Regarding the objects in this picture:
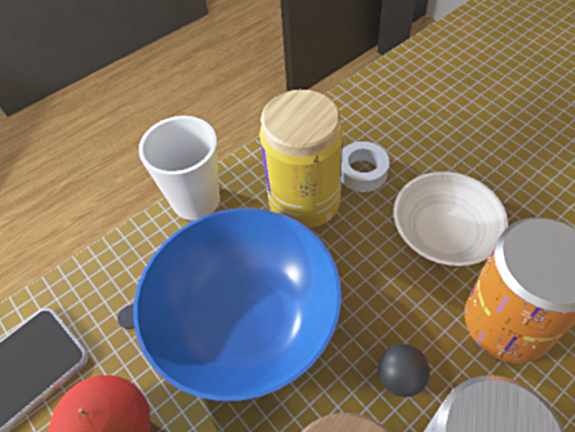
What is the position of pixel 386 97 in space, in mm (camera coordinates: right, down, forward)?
(115, -138, 613)

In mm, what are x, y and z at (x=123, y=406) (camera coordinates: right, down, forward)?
(-114, 132, 382)

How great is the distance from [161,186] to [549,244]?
1.054 ft

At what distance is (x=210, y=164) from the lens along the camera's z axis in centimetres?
47.3

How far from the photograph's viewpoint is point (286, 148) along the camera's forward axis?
42.4 cm

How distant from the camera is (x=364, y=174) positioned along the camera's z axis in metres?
0.529

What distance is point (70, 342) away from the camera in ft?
1.513

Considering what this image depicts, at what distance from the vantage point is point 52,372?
0.448m

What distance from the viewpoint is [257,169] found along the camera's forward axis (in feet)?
1.850

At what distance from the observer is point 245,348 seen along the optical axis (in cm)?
45.4

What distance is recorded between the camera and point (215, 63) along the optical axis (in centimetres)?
201.1

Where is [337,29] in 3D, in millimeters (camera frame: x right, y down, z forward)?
(169, -639, 1791)

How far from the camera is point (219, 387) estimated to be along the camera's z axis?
1.359 ft
